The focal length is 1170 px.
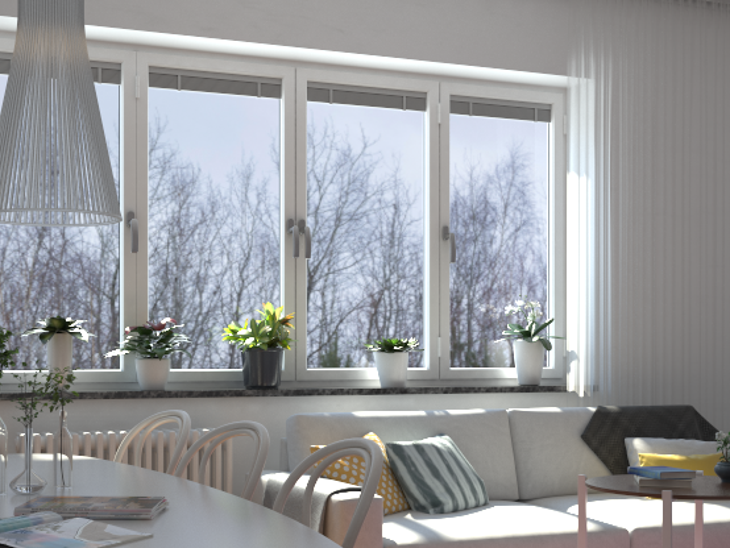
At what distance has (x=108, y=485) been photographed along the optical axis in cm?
277

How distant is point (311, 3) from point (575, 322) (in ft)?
6.43

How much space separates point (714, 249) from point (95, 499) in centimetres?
447

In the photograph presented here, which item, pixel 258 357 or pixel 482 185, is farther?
pixel 482 185

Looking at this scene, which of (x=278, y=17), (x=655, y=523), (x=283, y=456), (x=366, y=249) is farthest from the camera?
(x=366, y=249)

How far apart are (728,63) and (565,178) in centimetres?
101

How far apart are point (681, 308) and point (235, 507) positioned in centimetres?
407

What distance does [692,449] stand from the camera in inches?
210

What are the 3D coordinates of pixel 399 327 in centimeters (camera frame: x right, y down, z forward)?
(17, 26, 567)

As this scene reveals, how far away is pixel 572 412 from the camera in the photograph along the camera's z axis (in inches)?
212

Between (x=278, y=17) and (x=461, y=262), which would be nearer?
(x=278, y=17)

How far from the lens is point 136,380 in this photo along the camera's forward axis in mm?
5041

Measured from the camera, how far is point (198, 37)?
505 centimetres

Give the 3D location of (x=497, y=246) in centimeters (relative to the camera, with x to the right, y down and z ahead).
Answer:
(66, -13, 594)

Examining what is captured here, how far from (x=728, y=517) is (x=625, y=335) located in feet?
4.25

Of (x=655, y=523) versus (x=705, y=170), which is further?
(x=705, y=170)

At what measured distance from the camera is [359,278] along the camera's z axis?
559cm

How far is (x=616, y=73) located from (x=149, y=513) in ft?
14.1

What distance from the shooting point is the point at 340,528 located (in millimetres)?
3970

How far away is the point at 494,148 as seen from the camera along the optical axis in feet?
19.6

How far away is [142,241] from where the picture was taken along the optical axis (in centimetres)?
509

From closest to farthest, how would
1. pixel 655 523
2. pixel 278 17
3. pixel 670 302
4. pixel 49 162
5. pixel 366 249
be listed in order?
1. pixel 49 162
2. pixel 655 523
3. pixel 278 17
4. pixel 366 249
5. pixel 670 302

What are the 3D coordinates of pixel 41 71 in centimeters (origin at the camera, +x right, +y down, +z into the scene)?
(-64, -40, 232)
